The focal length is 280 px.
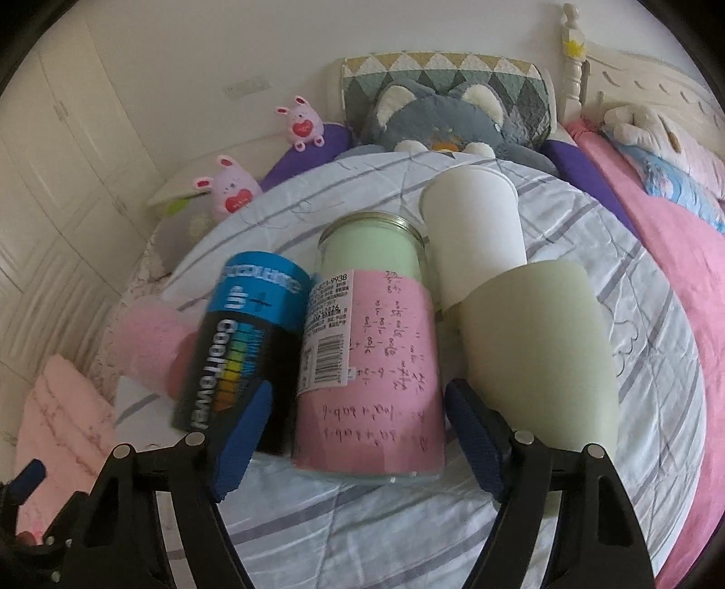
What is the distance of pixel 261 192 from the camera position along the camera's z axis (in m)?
0.52

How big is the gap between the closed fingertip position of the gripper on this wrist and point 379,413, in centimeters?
3.7

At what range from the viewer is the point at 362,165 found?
296 millimetres

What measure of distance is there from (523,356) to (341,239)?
0.347ft

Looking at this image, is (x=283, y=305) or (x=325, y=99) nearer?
(x=283, y=305)

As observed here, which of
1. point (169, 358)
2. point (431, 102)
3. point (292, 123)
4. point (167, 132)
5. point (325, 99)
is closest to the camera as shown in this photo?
point (169, 358)

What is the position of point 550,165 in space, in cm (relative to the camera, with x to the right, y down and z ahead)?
(48.3, -36.3, 50.2)

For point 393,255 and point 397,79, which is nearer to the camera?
point 393,255

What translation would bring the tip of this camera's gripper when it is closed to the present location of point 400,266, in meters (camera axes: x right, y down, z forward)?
(0.020, -0.058, 0.004)

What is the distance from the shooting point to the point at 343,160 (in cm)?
31.2

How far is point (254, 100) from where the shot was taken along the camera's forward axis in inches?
37.16

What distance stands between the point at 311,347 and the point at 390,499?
91mm

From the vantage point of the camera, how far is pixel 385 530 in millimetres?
111

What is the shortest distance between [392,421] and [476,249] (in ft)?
0.31

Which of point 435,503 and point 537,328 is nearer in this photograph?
point 537,328

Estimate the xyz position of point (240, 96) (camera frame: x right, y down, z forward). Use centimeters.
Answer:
(-53.7, -98.7, 92.5)

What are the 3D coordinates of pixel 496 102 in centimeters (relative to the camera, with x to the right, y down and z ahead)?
(38.4, -57.2, 53.7)

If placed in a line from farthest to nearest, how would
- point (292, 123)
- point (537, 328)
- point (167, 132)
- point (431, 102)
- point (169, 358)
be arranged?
point (167, 132)
point (292, 123)
point (431, 102)
point (169, 358)
point (537, 328)

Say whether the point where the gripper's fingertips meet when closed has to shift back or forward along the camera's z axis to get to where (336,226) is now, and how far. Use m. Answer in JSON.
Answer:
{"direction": "forward", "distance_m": 0.025}

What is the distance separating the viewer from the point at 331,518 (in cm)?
11.9

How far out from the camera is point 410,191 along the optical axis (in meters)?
0.25

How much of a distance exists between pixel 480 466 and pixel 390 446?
1.25 inches

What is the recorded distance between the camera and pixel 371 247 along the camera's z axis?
13.7 cm

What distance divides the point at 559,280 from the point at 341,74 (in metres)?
0.95

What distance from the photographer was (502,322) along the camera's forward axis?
0.333 feet

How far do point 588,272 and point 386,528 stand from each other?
22.8cm

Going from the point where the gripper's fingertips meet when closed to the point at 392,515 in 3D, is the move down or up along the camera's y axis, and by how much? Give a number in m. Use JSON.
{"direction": "down", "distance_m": 0.070}
